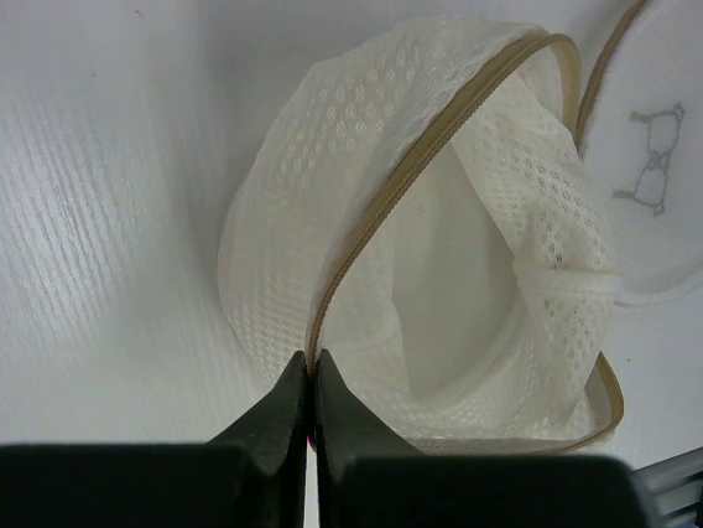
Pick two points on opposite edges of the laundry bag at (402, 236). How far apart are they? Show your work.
Actual size ≈ 17.2 cm
Edge pixels: (222, 240), (611, 232)
Size in the image = √((611 − 222)² + (240 − 232)²) = 389 px
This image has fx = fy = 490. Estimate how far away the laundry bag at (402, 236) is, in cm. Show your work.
Distance from the camera = focal length × actual size ÷ size in the image = 490 × 17.2 ÷ 389 = 21.7 cm
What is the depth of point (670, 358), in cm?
31.0
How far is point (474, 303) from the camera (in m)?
0.247
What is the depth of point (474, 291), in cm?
24.5
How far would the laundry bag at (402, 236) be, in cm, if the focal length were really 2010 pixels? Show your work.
Distance from the camera = focal length × actual size ÷ size in the image = 2010 × 17.2 ÷ 389 = 88.9 cm
